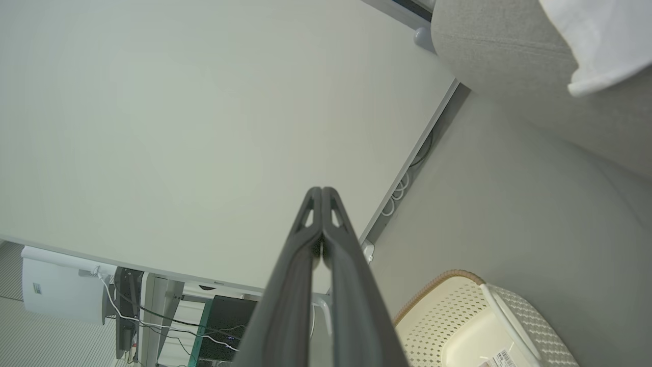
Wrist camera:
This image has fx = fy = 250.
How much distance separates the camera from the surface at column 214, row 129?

The surface at column 214, row 129 has a depth from the camera of 62.6 cm.

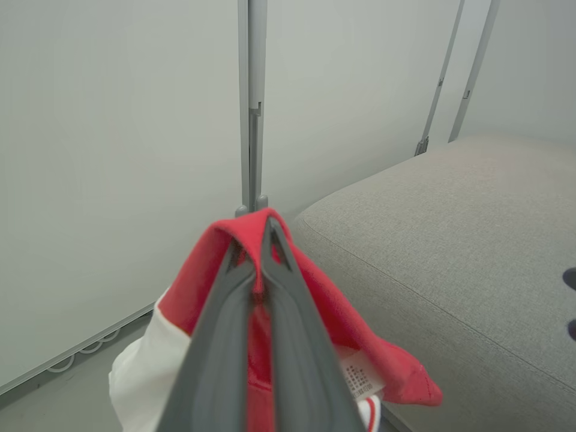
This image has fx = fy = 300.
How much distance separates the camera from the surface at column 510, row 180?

The surface at column 510, row 180 has a depth from the camera of 67.0 cm.

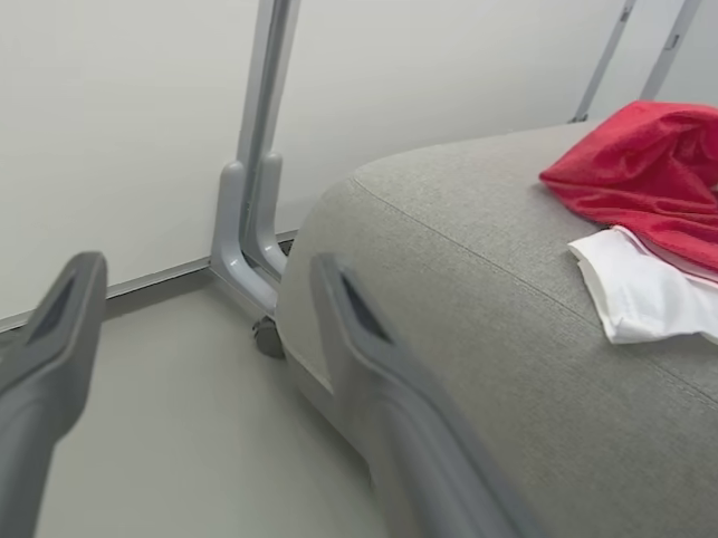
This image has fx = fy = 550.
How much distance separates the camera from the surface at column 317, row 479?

The surface at column 317, row 479 has a depth from the camera of 65.4 cm.

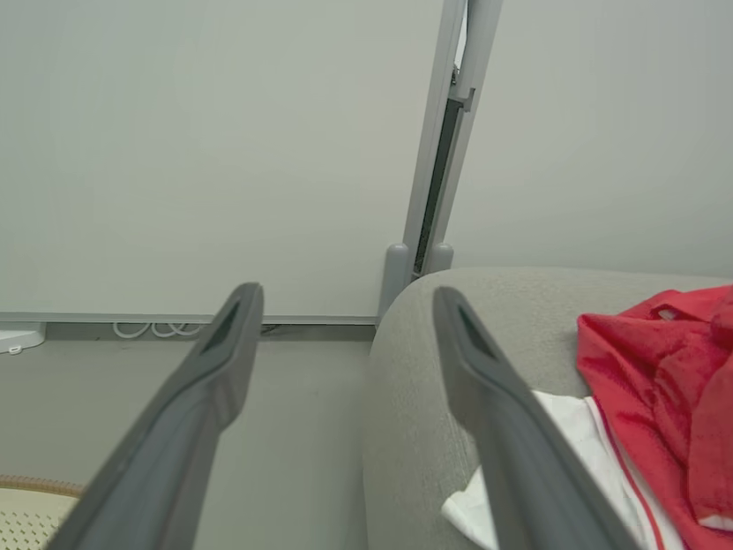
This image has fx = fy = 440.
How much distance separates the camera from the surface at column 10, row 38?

The surface at column 10, row 38 has a depth from the camera of 50.4 cm.

